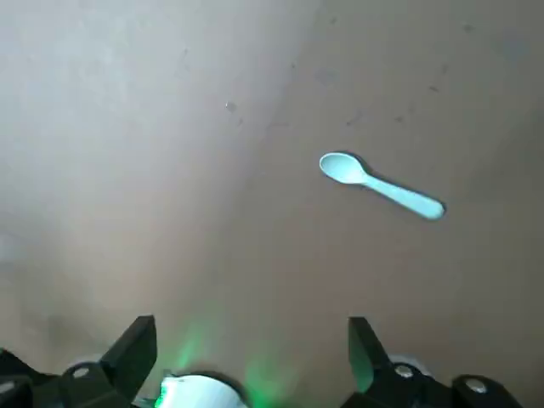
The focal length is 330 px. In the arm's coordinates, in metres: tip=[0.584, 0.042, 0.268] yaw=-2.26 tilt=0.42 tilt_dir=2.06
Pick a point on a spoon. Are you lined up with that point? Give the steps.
Spoon: at (379, 185)
Where the gripper would land: (303, 143)
Offset right in the picture ≈ 0.092 m
Offset up in the picture ≈ -0.046 m
Picture right, in the arm's axes = (cos(yaw), sin(yaw)) = (cos(-2.26), sin(-2.26)) = (-0.636, -0.772)
Picture up, in the arm's axes = (-sin(yaw), cos(yaw)) = (0.772, -0.636)
Move = offset right × picture right + offset up × picture up = 0.092 × (-0.636, -0.772) + (-0.046) × (0.772, -0.636) = (-0.094, -0.042) m
Goal = tip + move = (0.584, 0.042) + (-0.094, -0.042) = (0.490, 0.000) m
Distance to move = √((-0.094)² + (-0.042)²) = 0.103 m
Lined up (within 0.02 m)? 0.103 ≥ 0.02, so no
